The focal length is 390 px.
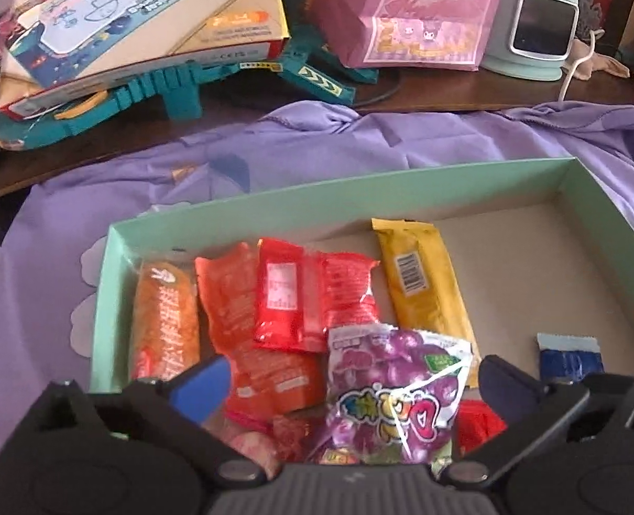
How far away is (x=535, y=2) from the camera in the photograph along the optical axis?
1.239ft

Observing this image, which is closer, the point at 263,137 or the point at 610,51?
the point at 263,137

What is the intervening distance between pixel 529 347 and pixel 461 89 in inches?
13.60

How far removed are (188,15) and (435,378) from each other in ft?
1.25

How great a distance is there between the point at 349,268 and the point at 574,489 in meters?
0.20

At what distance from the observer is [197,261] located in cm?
26.5

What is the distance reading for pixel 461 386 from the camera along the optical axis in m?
0.21

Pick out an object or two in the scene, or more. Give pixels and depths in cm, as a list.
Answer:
- blue packet [566,360]: 21.6 cm
- orange packet [165,315]: 22.2 cm
- purple grape gummy packet [396,383]: 18.8 cm
- mint-green box [349,184]: 26.3 cm
- yellow bar [422,284]: 25.3 cm
- pink gift bag [412,1]: 34.3 cm

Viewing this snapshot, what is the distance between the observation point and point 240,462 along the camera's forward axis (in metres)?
0.06

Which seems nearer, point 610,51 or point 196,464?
point 196,464

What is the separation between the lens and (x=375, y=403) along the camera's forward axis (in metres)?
0.18

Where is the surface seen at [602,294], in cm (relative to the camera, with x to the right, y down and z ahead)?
(23.5, 3.0, 25.8)

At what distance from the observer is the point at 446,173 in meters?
0.27

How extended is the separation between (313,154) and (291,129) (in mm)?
42

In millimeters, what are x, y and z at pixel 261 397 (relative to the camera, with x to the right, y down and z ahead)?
(-34, 82, 218)

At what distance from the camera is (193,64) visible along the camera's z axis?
0.35 meters

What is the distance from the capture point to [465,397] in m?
0.22

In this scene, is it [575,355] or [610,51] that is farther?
[610,51]
